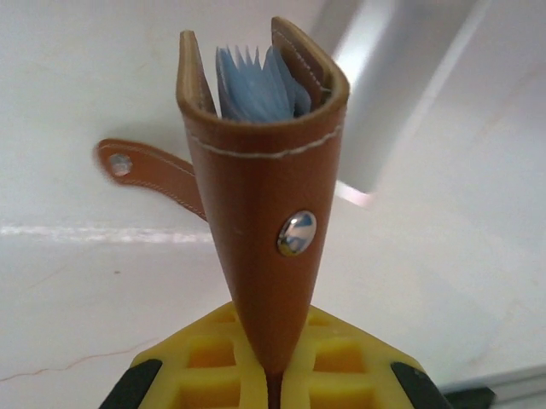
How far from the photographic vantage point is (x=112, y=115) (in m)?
0.140

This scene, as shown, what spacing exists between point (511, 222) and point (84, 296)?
299 millimetres

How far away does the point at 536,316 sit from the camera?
33.1 cm

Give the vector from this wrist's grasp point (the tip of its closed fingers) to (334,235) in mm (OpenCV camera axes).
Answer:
(38, -14, 114)

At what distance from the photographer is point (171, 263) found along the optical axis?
174 millimetres

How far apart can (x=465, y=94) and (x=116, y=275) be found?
8.71 inches

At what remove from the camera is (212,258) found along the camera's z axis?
7.13 inches

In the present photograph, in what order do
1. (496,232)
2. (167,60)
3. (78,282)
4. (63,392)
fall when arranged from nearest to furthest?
(167,60) → (78,282) → (63,392) → (496,232)

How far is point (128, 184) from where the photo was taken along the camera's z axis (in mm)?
152

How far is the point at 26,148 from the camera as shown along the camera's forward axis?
134 mm

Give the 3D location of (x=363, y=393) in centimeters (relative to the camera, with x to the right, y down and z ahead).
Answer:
(1.6, 3.3, 5.8)

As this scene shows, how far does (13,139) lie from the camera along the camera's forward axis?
0.131 meters

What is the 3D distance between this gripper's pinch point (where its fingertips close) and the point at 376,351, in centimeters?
3.3

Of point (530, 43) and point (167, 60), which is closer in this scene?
point (167, 60)

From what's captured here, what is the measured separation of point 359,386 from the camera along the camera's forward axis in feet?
0.189

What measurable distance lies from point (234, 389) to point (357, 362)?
25 millimetres

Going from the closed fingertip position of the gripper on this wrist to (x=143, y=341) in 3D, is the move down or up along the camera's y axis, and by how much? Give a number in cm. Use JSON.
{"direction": "down", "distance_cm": 4.3}

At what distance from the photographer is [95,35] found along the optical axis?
0.420ft

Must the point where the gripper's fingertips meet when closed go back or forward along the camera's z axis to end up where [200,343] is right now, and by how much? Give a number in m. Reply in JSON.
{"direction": "back", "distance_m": 0.024}

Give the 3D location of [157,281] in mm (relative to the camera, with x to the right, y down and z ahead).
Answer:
(-60, 40, 176)

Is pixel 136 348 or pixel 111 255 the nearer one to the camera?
pixel 111 255

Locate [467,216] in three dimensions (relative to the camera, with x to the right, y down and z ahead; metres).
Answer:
(0.142, 0.009, 0.241)

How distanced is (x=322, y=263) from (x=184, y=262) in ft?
0.282

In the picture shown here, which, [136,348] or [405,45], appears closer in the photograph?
[405,45]

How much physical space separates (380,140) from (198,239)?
4.23 inches

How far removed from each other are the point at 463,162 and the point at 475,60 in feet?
0.204

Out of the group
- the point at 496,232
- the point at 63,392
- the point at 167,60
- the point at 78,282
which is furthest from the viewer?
the point at 496,232
